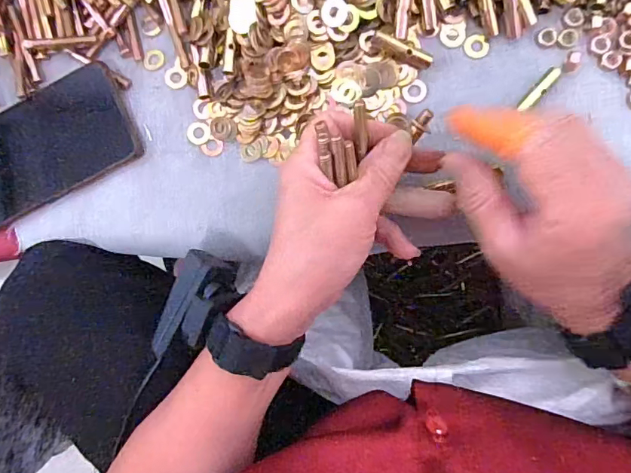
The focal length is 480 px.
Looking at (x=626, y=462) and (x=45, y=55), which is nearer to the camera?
(x=626, y=462)

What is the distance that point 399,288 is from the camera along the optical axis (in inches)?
26.37

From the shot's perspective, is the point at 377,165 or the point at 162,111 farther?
the point at 162,111

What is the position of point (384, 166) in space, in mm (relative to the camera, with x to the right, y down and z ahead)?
(40, -41, 287)

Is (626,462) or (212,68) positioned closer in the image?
(626,462)

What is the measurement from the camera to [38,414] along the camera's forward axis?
1.718 feet

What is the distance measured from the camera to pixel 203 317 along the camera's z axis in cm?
29.0

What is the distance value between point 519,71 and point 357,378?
9.46 inches

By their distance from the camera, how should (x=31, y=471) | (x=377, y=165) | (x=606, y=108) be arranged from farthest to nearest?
1. (x=31, y=471)
2. (x=606, y=108)
3. (x=377, y=165)

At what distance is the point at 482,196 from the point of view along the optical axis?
0.884 ft

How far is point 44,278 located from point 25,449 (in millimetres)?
192

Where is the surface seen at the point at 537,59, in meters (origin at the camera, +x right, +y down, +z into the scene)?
(0.150, -0.121, 0.338)

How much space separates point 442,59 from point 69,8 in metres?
0.271

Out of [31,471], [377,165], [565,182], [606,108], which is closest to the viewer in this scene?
[565,182]

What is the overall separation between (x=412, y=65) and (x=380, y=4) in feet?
0.153

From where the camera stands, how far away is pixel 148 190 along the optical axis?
0.351 m

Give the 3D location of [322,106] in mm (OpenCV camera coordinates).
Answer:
(4, -92, 339)

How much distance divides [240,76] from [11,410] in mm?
433

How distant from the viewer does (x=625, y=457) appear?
26.9 cm

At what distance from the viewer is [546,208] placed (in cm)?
24.6

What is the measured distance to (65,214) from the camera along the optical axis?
1.176ft

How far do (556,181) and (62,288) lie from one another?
0.554 meters

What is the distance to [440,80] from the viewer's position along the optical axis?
0.340 m
